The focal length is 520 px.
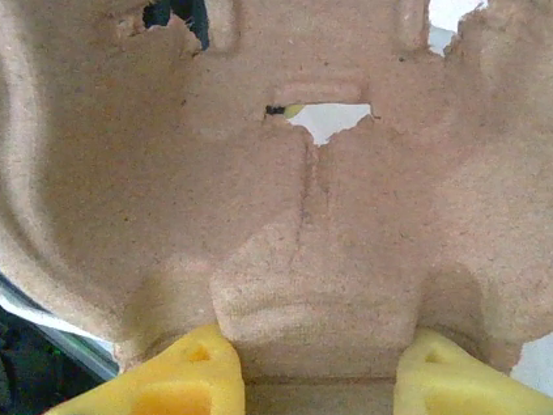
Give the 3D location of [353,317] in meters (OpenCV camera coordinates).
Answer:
(0.013, 0.018, 0.084)

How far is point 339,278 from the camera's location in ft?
0.275

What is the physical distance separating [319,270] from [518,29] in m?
0.049

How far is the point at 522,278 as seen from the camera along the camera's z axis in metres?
0.081

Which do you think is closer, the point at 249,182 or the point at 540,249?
the point at 540,249

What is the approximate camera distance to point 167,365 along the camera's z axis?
0.079 metres

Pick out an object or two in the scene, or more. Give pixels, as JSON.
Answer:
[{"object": "brown pulp cup carrier", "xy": [315, 100]}]

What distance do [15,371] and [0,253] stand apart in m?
0.464

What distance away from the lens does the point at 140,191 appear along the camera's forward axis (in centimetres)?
9.6

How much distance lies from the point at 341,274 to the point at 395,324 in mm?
12

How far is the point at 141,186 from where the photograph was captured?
9.7cm

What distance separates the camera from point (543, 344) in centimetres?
38.3

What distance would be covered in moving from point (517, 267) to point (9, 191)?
0.078 meters

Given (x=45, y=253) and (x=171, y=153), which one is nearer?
(x=45, y=253)

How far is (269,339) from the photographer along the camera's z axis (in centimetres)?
8.6

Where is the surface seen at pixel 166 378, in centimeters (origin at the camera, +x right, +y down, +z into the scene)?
(-1.5, 2.4, 7.5)

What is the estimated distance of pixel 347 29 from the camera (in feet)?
0.299

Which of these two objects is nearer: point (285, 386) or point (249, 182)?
point (285, 386)
